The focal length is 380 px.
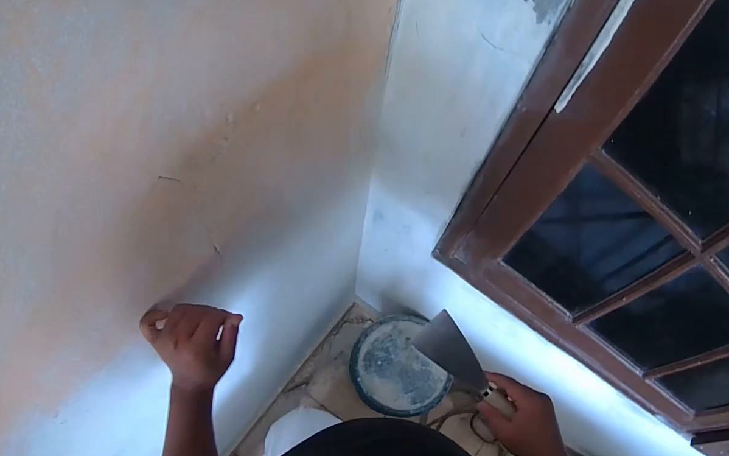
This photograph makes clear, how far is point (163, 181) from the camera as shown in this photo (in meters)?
0.29

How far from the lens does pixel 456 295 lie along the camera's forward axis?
889 millimetres

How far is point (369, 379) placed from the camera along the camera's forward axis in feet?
3.36

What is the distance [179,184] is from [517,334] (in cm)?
78.4

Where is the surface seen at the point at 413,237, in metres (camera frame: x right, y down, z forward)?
(0.109, 0.022, 0.827)

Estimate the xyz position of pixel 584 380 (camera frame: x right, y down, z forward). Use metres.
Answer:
(0.528, 0.380, 0.751)

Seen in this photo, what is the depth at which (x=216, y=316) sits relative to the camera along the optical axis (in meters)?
0.38

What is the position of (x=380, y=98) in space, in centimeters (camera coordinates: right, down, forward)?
(2.1, -19.9, 55.5)

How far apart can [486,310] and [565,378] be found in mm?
284

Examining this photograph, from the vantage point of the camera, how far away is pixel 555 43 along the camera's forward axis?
1.078ft

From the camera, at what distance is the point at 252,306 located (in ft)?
2.03

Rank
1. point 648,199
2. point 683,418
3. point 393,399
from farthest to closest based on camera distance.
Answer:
point 393,399 > point 683,418 > point 648,199

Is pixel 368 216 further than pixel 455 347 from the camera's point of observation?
Yes

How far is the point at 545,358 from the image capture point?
0.79 meters

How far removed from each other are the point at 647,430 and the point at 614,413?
12.7cm

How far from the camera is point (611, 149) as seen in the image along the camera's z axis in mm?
439

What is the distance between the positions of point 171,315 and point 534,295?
65.2 cm

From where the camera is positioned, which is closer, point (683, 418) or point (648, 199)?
point (648, 199)

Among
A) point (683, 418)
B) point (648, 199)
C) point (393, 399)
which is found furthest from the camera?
point (393, 399)

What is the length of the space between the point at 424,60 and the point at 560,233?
0.45 metres

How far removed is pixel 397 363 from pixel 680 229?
851 millimetres

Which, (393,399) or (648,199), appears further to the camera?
(393,399)

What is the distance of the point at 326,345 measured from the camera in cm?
140.1
